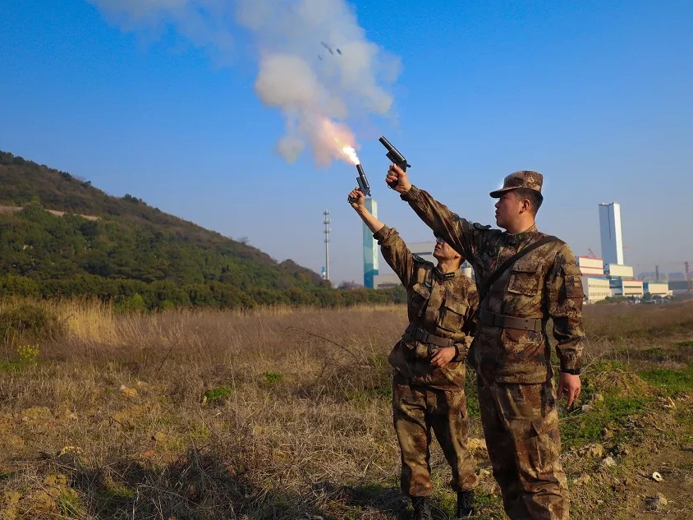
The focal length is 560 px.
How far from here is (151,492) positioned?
379 cm

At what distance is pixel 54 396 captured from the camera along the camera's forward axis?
290 inches

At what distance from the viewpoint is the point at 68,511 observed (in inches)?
140

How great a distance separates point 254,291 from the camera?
30.5m

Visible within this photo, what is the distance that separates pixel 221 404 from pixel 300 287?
3680 cm

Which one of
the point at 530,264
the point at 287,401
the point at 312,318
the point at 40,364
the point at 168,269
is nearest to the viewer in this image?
the point at 530,264

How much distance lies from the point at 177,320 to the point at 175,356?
15.0 feet

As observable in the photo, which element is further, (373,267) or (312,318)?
(373,267)

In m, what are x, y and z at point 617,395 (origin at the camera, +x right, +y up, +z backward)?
(3.32, -1.66, -6.93)

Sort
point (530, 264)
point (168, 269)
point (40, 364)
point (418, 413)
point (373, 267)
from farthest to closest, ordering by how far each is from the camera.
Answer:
point (373, 267)
point (168, 269)
point (40, 364)
point (418, 413)
point (530, 264)

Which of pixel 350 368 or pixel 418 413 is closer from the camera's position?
pixel 418 413

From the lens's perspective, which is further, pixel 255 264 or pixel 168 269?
pixel 255 264

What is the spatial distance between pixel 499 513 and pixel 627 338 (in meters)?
13.1

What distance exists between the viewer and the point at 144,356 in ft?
35.0

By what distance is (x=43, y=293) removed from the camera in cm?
1959

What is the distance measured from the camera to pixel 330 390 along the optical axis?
7536mm

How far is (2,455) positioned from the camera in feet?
15.3

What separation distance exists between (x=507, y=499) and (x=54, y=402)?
6263 mm

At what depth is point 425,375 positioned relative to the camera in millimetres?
3737

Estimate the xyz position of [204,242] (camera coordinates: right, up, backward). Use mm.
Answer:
(-13983, 1686, -54322)

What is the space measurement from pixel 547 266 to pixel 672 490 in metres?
2.44

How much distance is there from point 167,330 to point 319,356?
476 cm

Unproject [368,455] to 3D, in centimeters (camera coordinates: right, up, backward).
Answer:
(19, -168, -480)
